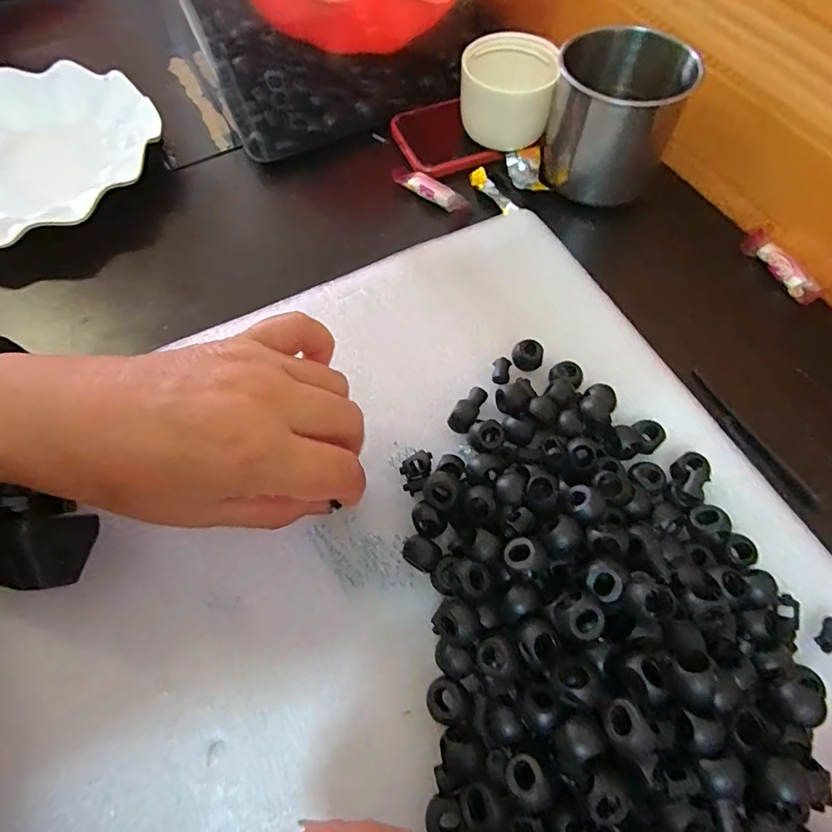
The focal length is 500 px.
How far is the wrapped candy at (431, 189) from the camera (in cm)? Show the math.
Edges: (396, 171), (465, 209)
Actual size ≈ 5.6 cm
Size in the image = √((465 - 396)² + (209 - 171)²) = 79 px
Depth = focal length · actual size / size in the image = 500 · 5.6 / 79 = 35.4 cm
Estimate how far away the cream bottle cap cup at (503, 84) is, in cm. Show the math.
Edges: (507, 31), (507, 152)
Actual size ≈ 8.8 cm
Size in the image = 152 - 31 = 121 px
Depth = focal length · actual size / size in the image = 500 · 8.8 / 121 = 36.4 cm
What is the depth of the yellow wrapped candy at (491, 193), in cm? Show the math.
Edges: (472, 170), (509, 213)
Actual size ≈ 4.0 cm
Size in the image = √((509 - 472)² + (213 - 170)²) = 57 px
Depth = focal length · actual size / size in the image = 500 · 4.0 / 57 = 35.1 cm
